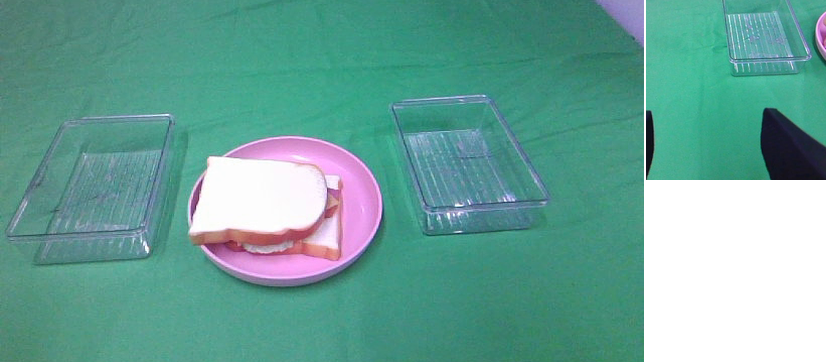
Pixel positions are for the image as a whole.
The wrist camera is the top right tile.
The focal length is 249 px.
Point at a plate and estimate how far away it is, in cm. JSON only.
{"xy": [823, 37], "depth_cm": 48.4}
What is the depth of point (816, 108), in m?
0.397
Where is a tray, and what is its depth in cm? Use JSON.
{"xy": [763, 32], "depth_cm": 51.0}
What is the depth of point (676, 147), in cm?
36.0
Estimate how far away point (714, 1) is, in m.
0.584
